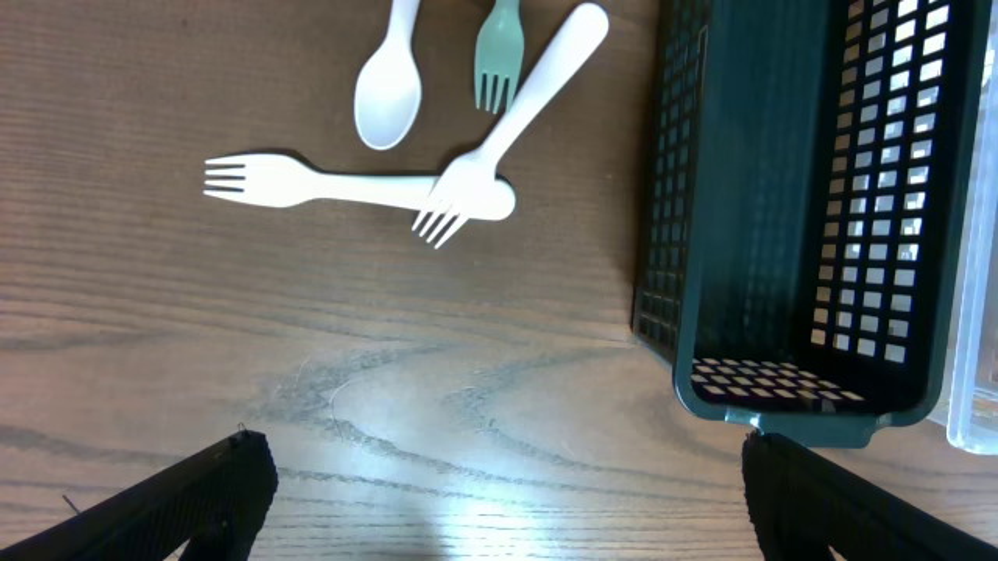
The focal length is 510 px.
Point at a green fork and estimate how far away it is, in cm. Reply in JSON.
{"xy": [498, 56], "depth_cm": 26.9}
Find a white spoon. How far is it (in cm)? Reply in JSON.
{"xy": [387, 86], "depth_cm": 25.9}
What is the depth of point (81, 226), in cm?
25.2
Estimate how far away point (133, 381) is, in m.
0.26
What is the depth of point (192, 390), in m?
0.27
